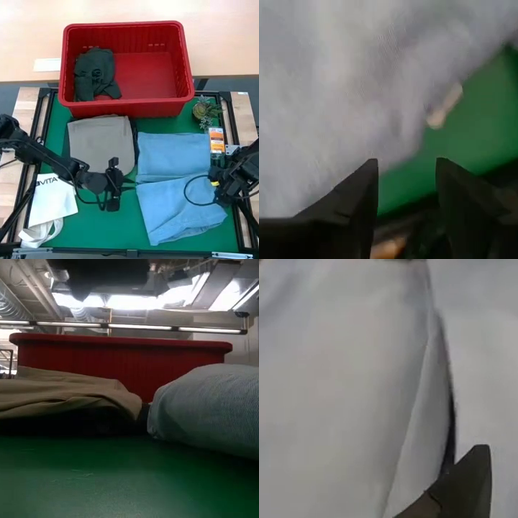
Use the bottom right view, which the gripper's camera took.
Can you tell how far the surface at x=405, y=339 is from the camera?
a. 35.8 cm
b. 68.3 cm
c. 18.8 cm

a

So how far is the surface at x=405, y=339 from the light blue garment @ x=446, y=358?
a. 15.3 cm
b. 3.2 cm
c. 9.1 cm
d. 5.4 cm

d

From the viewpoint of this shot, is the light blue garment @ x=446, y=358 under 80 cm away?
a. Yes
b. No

a

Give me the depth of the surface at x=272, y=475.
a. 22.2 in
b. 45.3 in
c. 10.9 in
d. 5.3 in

c

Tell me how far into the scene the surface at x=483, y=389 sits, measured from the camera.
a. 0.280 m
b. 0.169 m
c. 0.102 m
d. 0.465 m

a

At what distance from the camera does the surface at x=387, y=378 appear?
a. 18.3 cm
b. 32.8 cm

b

